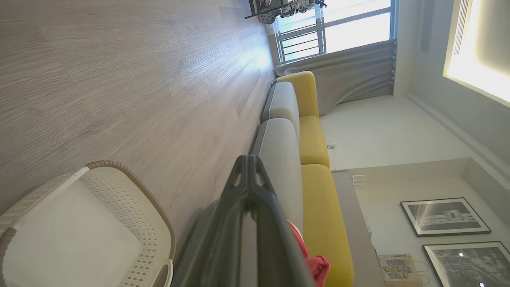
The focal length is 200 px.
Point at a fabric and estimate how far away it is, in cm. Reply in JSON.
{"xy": [353, 71], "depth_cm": 345.1}
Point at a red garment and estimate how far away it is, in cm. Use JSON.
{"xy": [317, 263], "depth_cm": 60.6}
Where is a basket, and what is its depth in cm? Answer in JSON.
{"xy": [87, 232], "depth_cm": 38.0}
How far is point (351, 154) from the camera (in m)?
2.55
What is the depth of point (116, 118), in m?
0.54
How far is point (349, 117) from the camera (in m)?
3.39
